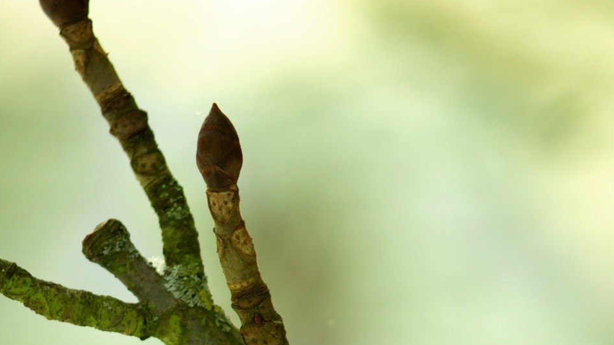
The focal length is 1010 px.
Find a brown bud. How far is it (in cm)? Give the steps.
Pixel: (218, 151)
Edge pixels: (214, 103), (222, 189)
Size in the image = √((222 - 214)² + (189 - 103)²) = 86 px
True size ≈ 1.9 cm
Depth = focal length × true size / size in the image = 1010 × 1.9 / 86 = 22.3 cm
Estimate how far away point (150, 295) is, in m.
0.289
